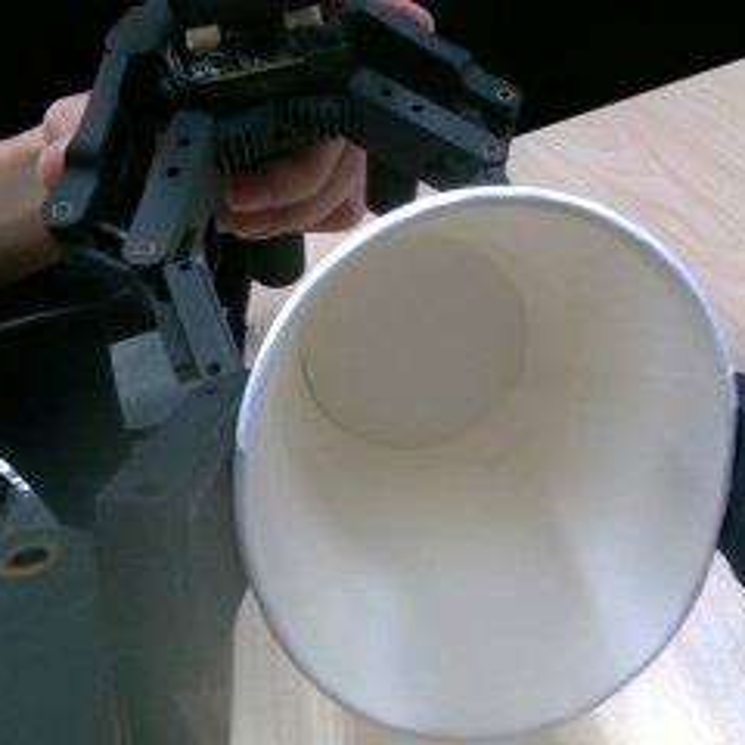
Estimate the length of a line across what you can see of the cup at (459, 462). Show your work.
Physical size ≈ 6.2 cm
Endpoints: (237, 462), (731, 462)
Apparent size = 731 - 237 = 494 px
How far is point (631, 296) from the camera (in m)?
0.091
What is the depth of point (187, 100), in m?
0.178
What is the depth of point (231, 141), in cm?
18.1
